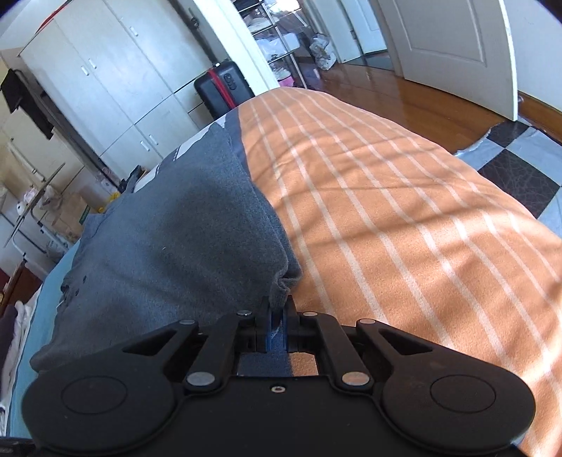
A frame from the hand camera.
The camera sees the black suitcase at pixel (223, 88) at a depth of 951 mm.
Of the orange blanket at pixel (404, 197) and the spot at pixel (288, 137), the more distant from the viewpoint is the spot at pixel (288, 137).
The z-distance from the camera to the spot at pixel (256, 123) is 367 mm.
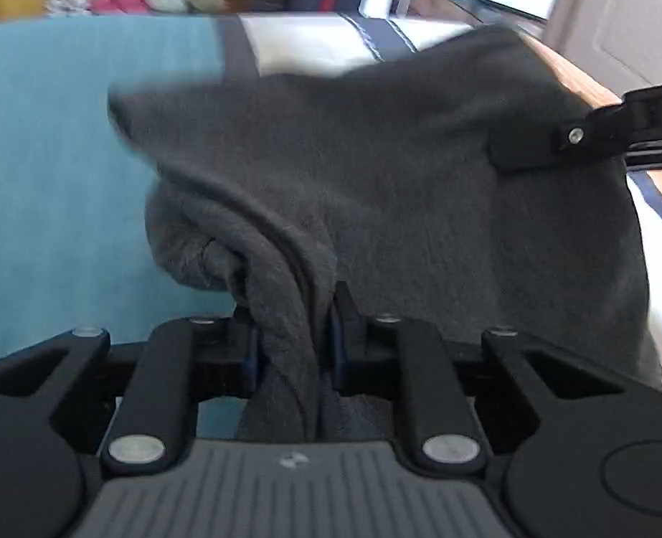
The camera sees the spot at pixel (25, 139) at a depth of 312 mm.
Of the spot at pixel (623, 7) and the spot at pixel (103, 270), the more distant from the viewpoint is the spot at pixel (623, 7).
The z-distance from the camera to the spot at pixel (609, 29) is 1505 mm.
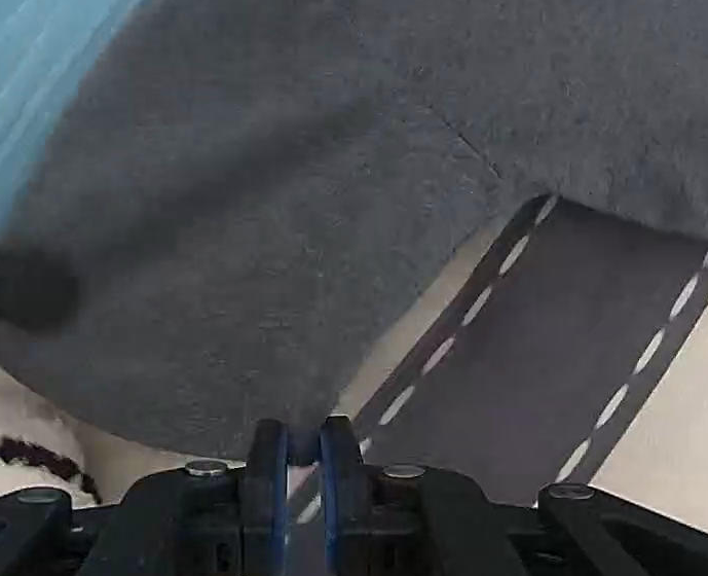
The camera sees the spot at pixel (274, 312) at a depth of 208 mm.
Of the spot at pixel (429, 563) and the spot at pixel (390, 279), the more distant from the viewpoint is the spot at pixel (390, 279).
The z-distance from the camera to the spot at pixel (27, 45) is 289 mm.
